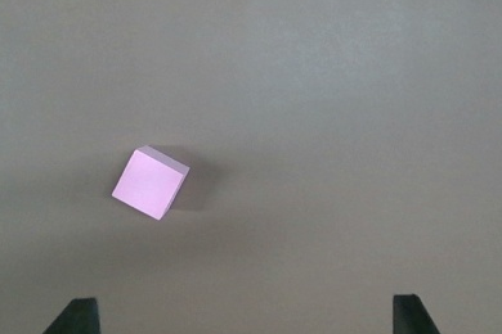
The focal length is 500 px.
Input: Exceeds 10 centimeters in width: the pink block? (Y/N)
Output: N
